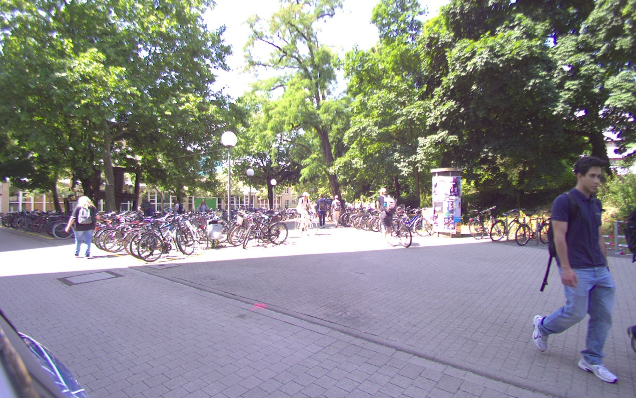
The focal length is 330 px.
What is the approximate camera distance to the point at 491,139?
13810mm

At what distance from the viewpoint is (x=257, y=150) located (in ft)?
121

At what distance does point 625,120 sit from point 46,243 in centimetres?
2441

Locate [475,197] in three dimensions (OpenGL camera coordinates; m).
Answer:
(9.38, 0.03, -19.05)

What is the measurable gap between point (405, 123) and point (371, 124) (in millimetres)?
4550

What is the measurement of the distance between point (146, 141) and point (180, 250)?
55.1 feet

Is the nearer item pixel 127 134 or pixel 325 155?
pixel 127 134

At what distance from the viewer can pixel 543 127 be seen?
570 inches

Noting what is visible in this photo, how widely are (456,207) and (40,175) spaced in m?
22.6

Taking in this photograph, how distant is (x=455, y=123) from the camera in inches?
560

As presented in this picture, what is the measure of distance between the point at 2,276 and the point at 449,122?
1521 cm

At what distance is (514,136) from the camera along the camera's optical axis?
1545 centimetres

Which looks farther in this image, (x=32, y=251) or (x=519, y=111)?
(x=519, y=111)

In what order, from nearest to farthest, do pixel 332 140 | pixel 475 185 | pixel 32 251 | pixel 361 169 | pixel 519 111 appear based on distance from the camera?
pixel 32 251
pixel 519 111
pixel 475 185
pixel 361 169
pixel 332 140

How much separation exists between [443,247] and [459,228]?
314 cm

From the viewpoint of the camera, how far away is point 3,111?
14.3 metres

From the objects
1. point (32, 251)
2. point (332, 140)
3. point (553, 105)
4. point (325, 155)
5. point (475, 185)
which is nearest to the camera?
point (32, 251)

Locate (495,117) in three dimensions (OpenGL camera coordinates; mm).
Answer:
(8614, 3712, -15652)

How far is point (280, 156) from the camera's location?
42863 mm

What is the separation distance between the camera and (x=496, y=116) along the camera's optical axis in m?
16.9

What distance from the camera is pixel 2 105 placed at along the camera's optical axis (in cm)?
1325

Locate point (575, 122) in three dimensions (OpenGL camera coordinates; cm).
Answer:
(1099, 306, -1386)

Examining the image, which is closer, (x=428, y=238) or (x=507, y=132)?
(x=428, y=238)
